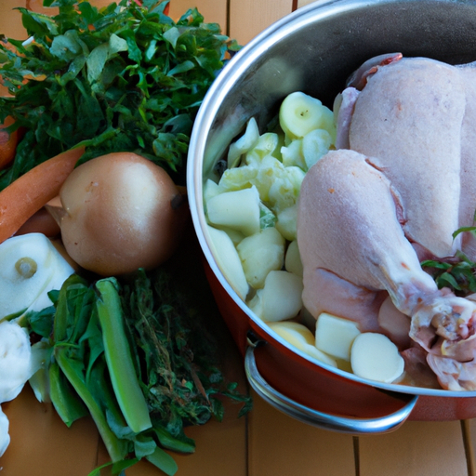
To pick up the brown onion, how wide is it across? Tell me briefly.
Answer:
The breadth of the brown onion is about 3.4 inches.
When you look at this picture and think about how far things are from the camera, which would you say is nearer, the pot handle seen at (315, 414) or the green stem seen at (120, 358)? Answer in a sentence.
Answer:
Out of the pot handle seen at (315, 414) and the green stem seen at (120, 358), closest to the camera is the pot handle.
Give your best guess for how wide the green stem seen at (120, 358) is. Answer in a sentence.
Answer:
From the image, the width of the green stem seen at (120, 358) is estimated at 0.7 inches.
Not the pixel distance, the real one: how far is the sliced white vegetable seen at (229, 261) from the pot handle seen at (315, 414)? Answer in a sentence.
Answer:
The estimated distance from the pot handle seen at (315, 414) to the sliced white vegetable seen at (229, 261) is 4.7 inches.
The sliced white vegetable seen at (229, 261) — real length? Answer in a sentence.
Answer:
At full length, the sliced white vegetable seen at (229, 261) measures close to 2.1 inches.
